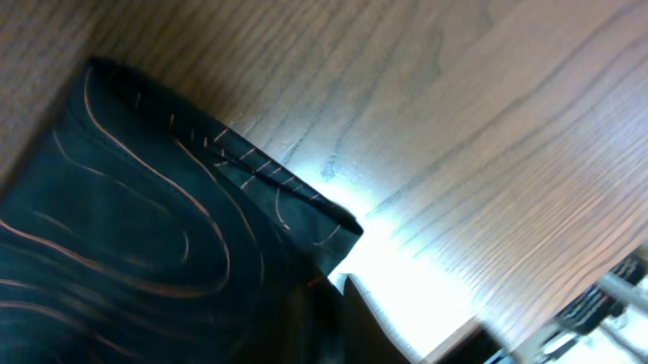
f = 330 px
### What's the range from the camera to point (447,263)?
It's roughly 23.0 centimetres from the lens.

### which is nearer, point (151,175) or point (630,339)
The closer one is point (151,175).

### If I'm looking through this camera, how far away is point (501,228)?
The depth is 23.2 centimetres.

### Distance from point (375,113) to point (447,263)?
It's about 12.6 centimetres.

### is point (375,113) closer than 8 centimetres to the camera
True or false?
false

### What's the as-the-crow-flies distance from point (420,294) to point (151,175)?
approx 19.2 centimetres

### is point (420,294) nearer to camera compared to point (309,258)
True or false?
false

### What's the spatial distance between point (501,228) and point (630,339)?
Just about 221.4 centimetres.

